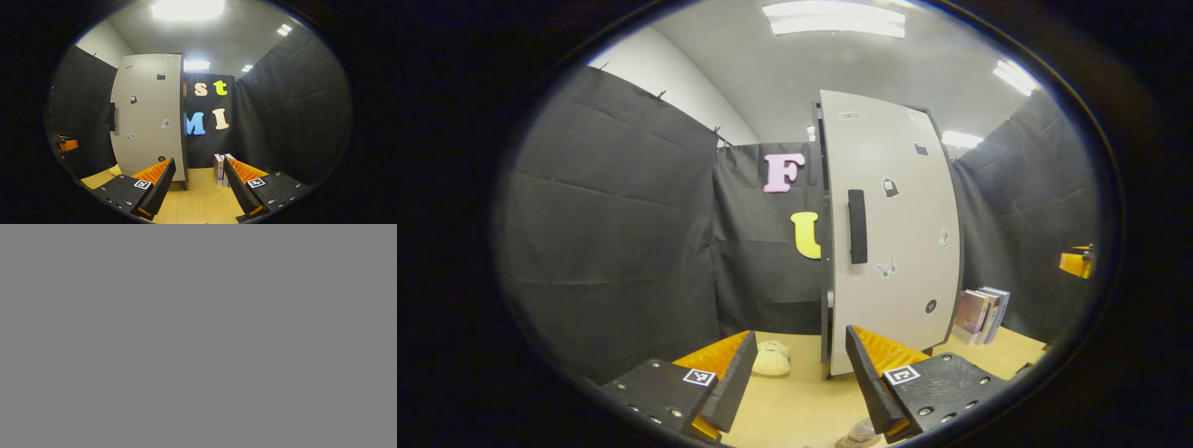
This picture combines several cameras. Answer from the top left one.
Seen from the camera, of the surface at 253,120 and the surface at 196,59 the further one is the surface at 196,59.
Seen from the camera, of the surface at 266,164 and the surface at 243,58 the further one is the surface at 243,58.
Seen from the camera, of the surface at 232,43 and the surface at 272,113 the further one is the surface at 232,43.
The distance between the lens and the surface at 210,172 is 684 mm.
